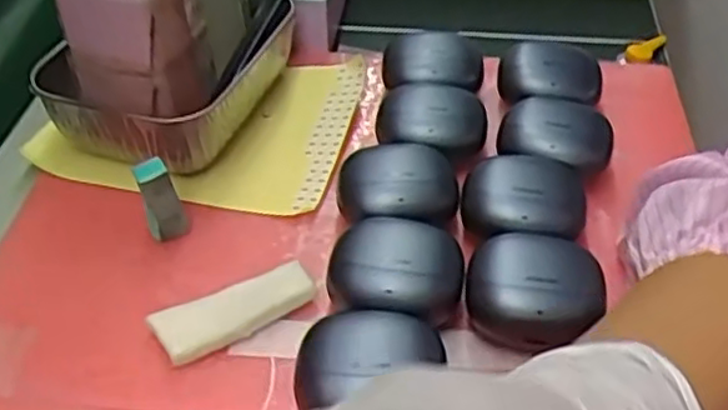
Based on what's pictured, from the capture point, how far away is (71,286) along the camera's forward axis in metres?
0.356

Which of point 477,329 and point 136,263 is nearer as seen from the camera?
point 477,329

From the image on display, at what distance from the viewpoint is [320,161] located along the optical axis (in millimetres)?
415

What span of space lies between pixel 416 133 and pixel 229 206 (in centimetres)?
10.1

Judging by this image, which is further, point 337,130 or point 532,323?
point 337,130

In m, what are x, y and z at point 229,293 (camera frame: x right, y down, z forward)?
(-0.058, 0.038, 0.345)

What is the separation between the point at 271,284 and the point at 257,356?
3.3 centimetres

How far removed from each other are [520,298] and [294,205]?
0.127 m

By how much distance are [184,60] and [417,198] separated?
130 millimetres

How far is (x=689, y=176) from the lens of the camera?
32.0 centimetres

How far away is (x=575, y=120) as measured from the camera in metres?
0.402

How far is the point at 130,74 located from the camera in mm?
372

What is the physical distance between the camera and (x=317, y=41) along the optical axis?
48.6 centimetres

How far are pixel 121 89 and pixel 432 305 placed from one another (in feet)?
0.600

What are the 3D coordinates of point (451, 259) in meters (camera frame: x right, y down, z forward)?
(0.037, 0.023, 0.335)

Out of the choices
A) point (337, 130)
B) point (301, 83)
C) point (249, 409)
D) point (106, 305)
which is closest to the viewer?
point (249, 409)

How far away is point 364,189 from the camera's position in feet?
1.204

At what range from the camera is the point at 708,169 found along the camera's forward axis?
31.8 cm

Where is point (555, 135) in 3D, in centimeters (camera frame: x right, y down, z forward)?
(9.5, -3.4, 39.3)

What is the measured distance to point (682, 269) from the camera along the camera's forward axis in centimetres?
29.2

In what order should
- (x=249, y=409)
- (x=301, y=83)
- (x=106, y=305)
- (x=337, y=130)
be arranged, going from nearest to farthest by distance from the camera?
(x=249, y=409), (x=106, y=305), (x=337, y=130), (x=301, y=83)

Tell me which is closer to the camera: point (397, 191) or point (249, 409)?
point (249, 409)

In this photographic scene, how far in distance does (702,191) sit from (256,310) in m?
0.187
